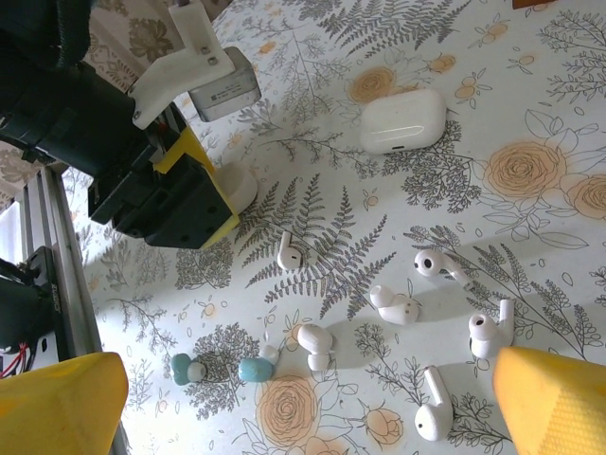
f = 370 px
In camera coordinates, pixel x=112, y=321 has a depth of 326 mm.
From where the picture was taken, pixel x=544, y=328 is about 172 mm away.
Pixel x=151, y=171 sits 216 mm from the camera.
